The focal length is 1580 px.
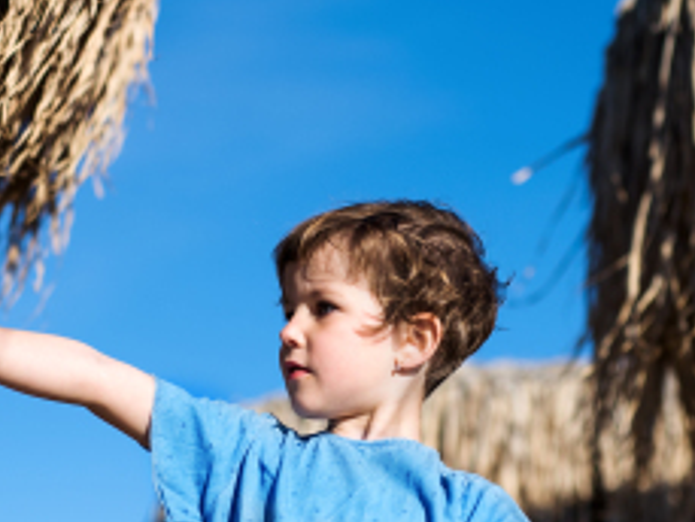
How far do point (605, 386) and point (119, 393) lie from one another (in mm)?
2133

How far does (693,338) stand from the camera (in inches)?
122

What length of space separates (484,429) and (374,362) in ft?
15.2

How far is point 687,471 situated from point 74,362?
420 cm

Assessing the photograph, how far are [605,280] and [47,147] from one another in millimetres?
1657

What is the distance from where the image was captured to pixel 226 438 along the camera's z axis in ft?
4.91

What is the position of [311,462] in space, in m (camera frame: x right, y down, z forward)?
(-0.03, 0.19, 1.50)

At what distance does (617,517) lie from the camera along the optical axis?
5.52 meters

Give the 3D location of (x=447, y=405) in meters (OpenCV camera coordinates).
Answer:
(0.40, 0.57, 6.25)

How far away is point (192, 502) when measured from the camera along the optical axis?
1476 millimetres

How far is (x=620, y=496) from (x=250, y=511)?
4287mm

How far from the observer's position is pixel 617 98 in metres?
3.43

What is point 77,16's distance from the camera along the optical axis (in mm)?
2029

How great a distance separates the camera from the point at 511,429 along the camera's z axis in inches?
239

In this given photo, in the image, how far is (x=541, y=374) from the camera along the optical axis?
21.0 feet

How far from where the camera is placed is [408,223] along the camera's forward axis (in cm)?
161

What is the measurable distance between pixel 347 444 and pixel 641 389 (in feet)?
6.57

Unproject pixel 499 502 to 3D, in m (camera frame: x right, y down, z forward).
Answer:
(0.15, 0.23, 1.53)
